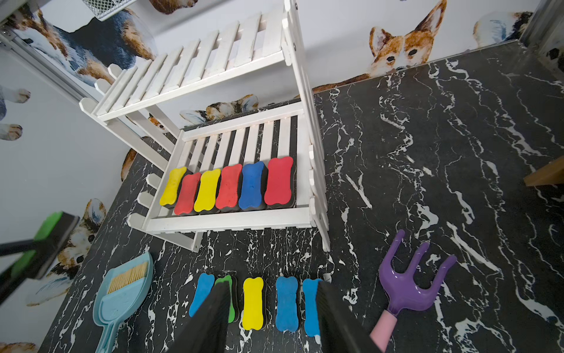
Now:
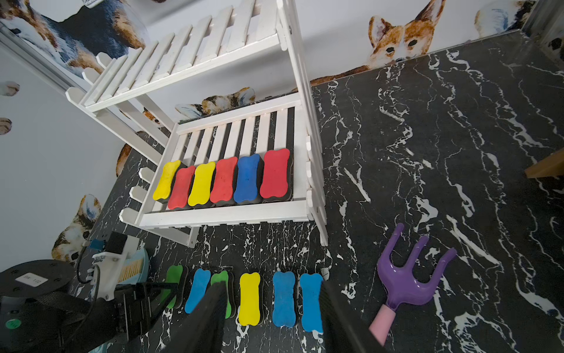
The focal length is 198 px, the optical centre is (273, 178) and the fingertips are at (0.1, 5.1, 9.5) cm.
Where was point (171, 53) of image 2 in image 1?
[181, 66]
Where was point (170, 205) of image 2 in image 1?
[176, 210]
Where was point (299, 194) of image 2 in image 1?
[302, 201]
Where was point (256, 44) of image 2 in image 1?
[263, 60]
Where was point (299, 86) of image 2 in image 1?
[301, 95]
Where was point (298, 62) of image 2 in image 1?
[301, 74]
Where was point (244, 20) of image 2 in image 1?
[250, 35]
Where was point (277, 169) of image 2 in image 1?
[281, 177]
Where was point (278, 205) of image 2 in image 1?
[282, 212]
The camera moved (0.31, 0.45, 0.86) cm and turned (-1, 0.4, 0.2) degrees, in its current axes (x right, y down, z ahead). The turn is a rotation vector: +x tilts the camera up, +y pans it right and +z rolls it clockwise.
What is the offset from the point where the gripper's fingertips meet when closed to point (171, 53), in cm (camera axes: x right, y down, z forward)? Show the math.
In image 1: (181, 66)
Lens distortion: small
Without the rotation = (181, 66) rotated by (1, -0.4, -0.2) degrees = (178, 61)
Disparity in y = 61 - 53 = 8 px, too small to triangulate
Depth ~ 23.8 cm
Right of the camera ~ -12.2 cm
Down from the camera ~ -14.1 cm
From the fingertips = (right, down, depth) - fingertips = (-12.2, -14.1, 23.8) - (0.1, 5.1, 9.5) = (-12.3, -19.2, 14.3) cm
Between the fingers? no
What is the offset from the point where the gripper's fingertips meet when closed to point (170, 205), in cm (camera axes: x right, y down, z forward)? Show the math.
In image 1: (176, 210)
Lens distortion: small
Without the rotation = (176, 210) rotated by (1, -0.4, -0.2) degrees = (175, 207)
Disparity in x = 175 - 170 = 5 px, too small to triangulate
Depth ~ 30.6 cm
Right of the camera ~ -15.9 cm
Down from the camera ~ 3.8 cm
From the fingertips = (right, down, depth) - fingertips = (-15.9, 3.8, 30.6) - (0.1, 5.1, 9.5) = (-16.0, -1.3, 21.1) cm
Between the fingers? no
